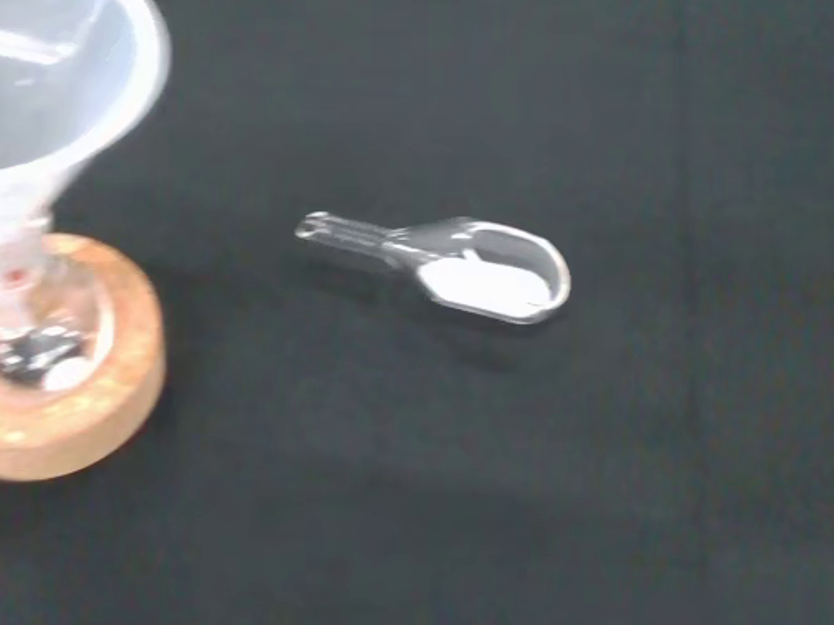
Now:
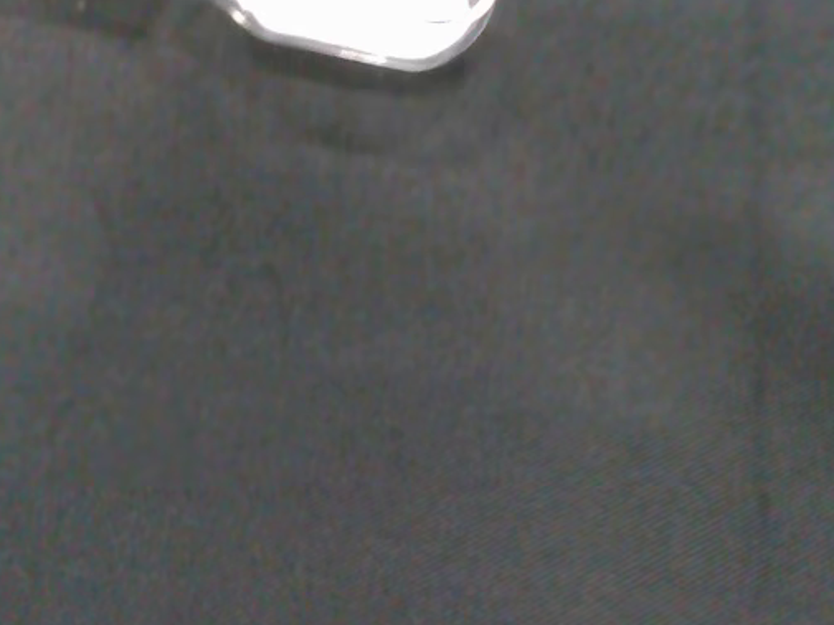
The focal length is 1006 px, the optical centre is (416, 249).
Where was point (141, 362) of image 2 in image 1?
[406, 488]
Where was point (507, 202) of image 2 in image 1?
[577, 399]
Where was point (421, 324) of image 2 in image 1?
[542, 467]
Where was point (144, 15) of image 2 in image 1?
[372, 289]
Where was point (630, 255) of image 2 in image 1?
[641, 429]
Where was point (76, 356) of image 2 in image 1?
[373, 485]
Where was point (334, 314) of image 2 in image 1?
[497, 462]
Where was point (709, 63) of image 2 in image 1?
[673, 319]
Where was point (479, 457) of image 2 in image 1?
[578, 537]
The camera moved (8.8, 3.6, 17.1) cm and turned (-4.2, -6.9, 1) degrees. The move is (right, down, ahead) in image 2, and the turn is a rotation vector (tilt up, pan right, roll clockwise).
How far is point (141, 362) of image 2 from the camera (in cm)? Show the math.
Same point in image 1: (406, 488)
Lens distortion: small
With the camera's turn undone = (406, 488) rotated by (4.2, 6.9, -1) degrees = (530, 412)
Shift in x = 530 - 141 = 389 px
Pixels from centre = 530 - 416 = 114 px
Depth = (focal length · move right - pixels from centre · move ahead) / shift = (1006 · 8.8 - 114 · 17.1) / 389 = (8852.8 - 1949.4) / 389 = 6903.4 / 389 = 17.7 cm
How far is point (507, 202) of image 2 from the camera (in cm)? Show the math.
Same point in image 1: (577, 399)
Lens distortion: small
With the camera's turn undone = (577, 399) rotated by (4.2, 6.9, -1) degrees = (705, 323)
Shift in x = 705 - 507 = 198 px
Pixels from centre = 705 - 416 = 289 px
Depth = (focal length · move right - pixels from centre · move ahead) / shift = (1006 · 8.8 - 289 · 17.1) / 198 = (8852.8 - 4941.9) / 198 = 3910.9 / 198 = 19.8 cm
